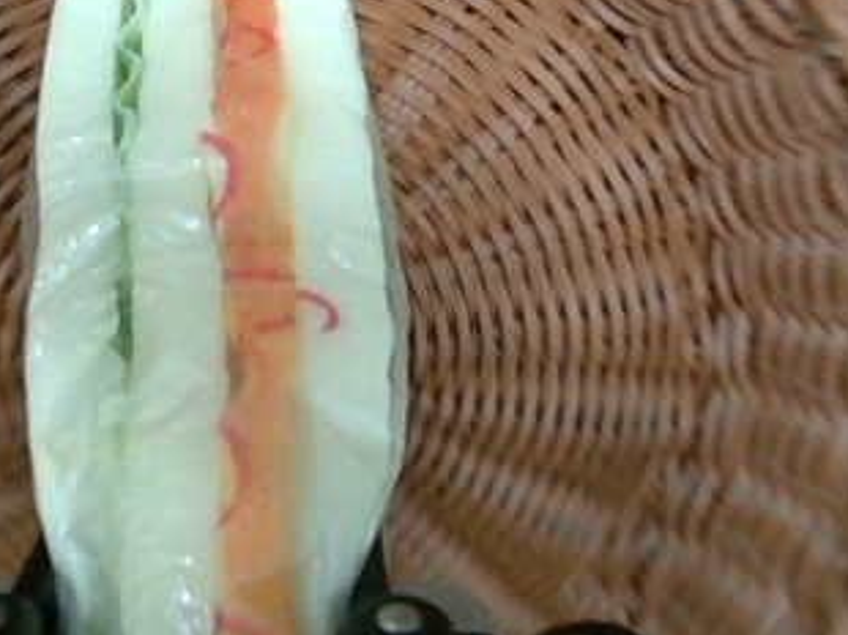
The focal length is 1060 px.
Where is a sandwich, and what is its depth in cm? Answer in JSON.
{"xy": [214, 346], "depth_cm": 13.8}
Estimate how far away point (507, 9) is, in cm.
23.4
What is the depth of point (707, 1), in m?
0.208
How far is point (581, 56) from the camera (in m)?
0.234
